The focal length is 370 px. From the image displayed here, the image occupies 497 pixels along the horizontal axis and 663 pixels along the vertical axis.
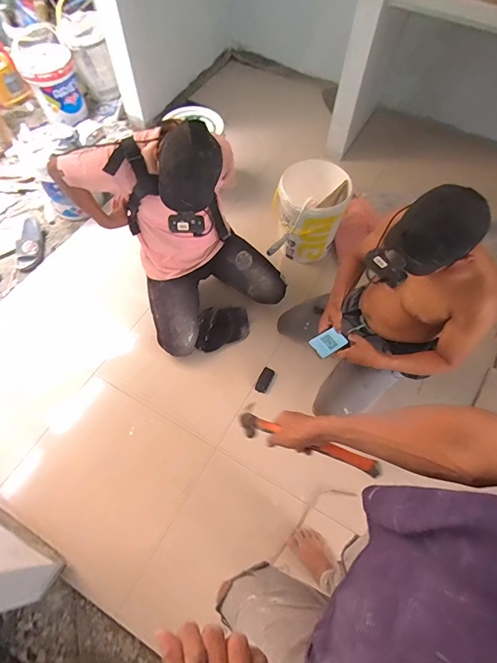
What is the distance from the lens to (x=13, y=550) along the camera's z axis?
1.057 m

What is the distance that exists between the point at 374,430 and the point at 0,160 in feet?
8.623

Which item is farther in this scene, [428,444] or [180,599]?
[180,599]

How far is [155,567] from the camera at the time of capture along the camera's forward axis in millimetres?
1275

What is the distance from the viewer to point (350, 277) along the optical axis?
4.294 ft

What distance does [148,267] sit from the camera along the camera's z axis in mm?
1456

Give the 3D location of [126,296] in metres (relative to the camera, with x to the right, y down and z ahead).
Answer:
(-0.726, -0.209, 2.234)

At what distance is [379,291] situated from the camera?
3.749 ft

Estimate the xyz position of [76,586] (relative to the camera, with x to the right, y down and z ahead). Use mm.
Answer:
(-552, 817, 1199)

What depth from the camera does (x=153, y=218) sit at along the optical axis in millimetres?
1267

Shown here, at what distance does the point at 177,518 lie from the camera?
134.4cm

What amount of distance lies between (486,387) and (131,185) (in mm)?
1468

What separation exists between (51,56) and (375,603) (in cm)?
279.8

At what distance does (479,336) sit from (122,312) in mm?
1864

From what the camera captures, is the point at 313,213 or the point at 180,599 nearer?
the point at 180,599

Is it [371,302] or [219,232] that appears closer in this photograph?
[371,302]

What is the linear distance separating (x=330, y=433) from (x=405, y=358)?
62.9cm

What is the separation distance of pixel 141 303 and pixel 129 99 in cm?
113.1

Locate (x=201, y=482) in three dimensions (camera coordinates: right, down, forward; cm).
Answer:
(-17.3, 55.5, 137.5)

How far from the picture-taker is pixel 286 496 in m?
1.342

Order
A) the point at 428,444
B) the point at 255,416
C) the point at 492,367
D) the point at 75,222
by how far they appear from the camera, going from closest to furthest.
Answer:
the point at 428,444 < the point at 255,416 < the point at 492,367 < the point at 75,222

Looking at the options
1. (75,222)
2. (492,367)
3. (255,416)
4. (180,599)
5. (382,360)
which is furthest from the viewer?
(75,222)

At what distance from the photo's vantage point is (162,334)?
4.854 ft
